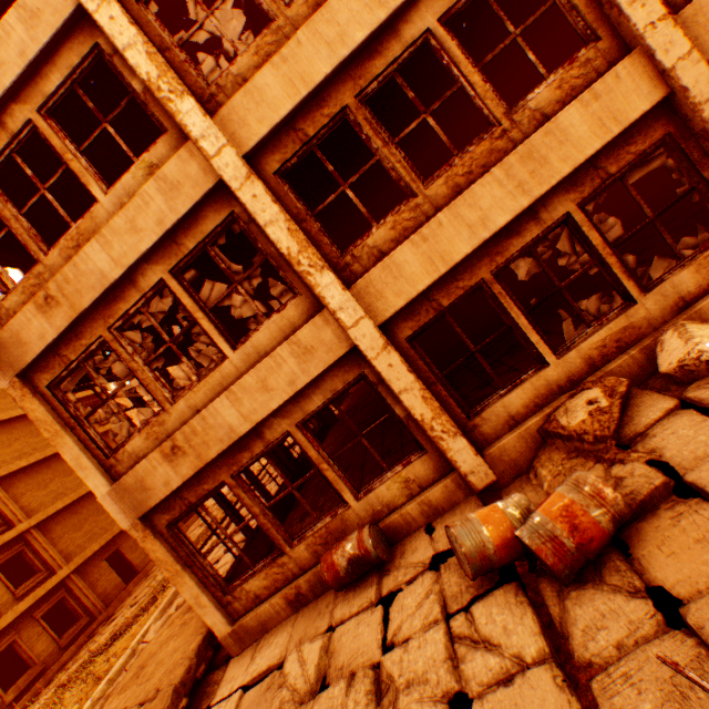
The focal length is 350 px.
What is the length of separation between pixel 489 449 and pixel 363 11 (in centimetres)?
609

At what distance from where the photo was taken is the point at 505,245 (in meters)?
4.86

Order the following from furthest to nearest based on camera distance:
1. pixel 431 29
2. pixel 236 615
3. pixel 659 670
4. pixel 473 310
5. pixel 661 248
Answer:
pixel 473 310, pixel 661 248, pixel 236 615, pixel 431 29, pixel 659 670

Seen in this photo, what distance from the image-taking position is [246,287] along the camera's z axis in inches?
419

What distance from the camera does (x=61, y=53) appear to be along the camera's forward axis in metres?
5.09

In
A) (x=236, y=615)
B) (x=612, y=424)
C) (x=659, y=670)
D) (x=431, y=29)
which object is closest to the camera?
(x=659, y=670)

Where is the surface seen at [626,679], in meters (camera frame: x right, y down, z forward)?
(1.89, 2.26, 2.46)

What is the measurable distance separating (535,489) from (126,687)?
318 inches

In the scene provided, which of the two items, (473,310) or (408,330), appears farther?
(473,310)

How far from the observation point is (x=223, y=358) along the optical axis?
551 cm

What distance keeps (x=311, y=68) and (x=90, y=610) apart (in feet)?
83.5

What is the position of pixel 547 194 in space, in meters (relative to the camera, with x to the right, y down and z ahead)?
(2.58, -2.14, 4.73)

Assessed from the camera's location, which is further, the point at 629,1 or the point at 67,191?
the point at 67,191

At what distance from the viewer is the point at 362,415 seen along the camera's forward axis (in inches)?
516

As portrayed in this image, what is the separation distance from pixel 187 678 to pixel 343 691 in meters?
3.61

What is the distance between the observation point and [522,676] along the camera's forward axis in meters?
2.77

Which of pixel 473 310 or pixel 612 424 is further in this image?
pixel 473 310

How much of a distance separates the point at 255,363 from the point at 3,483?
22865 millimetres

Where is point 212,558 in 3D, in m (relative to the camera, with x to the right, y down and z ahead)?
(-4.84, 6.95, 12.06)

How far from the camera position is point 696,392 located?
3.84 meters

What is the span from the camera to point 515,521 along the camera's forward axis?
354cm

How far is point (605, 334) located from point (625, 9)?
3890 millimetres

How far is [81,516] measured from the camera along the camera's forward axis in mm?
20953
